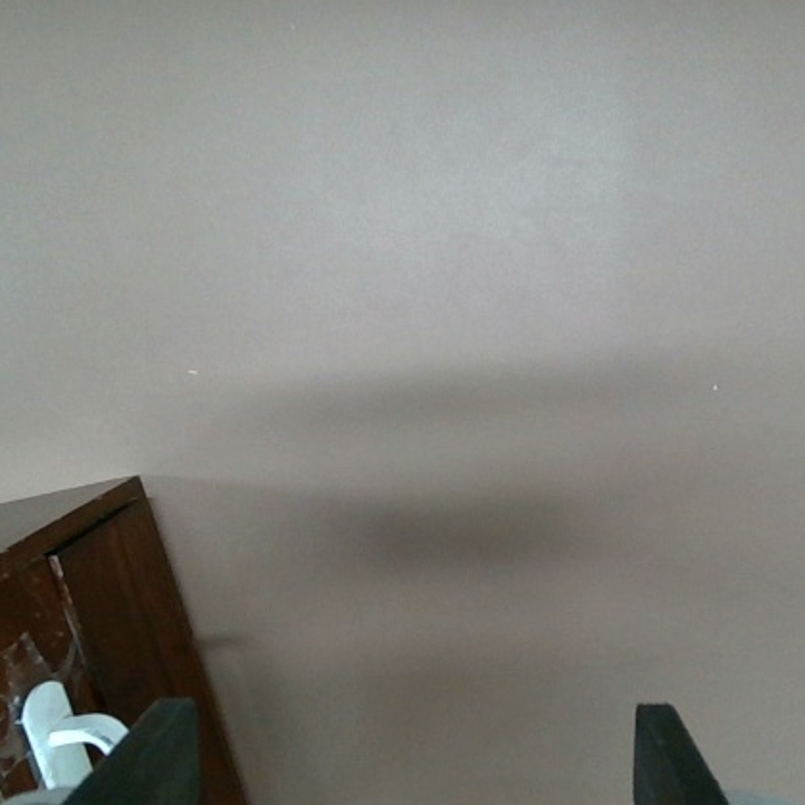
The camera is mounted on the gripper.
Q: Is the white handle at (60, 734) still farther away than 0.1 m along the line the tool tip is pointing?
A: Yes
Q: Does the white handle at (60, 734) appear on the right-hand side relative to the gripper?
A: No
